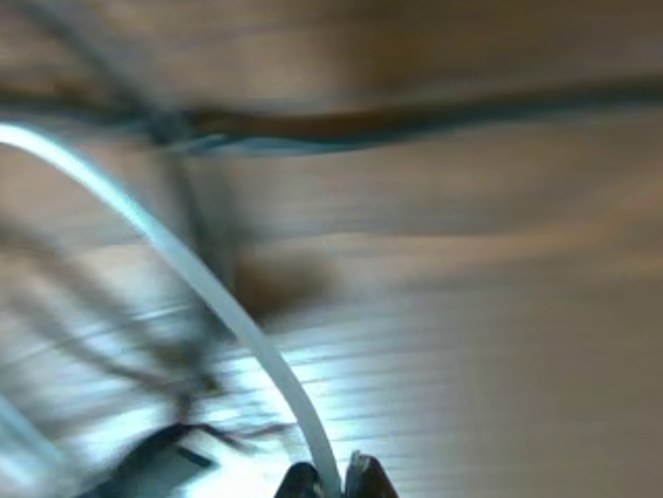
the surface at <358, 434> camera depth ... 18.1cm.
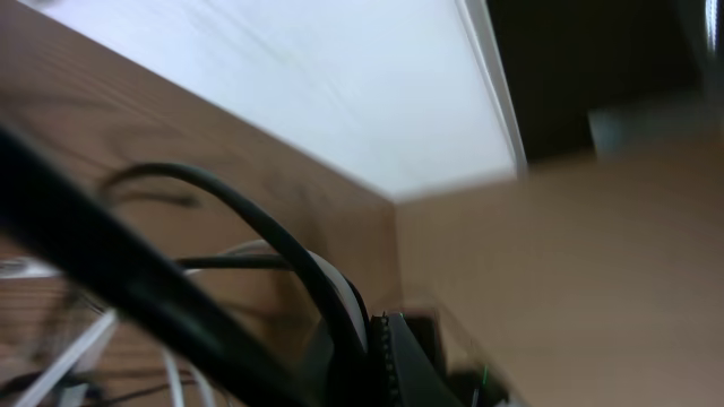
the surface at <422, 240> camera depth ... 103.3cm.
